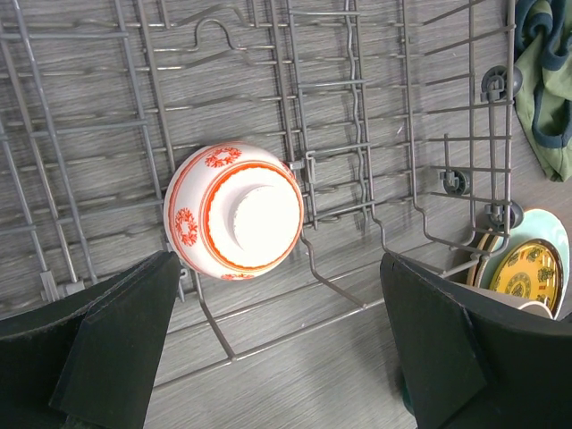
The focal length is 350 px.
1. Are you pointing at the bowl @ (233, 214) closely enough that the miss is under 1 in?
No
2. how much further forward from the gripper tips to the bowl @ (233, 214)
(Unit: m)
Something like 0.067 m.
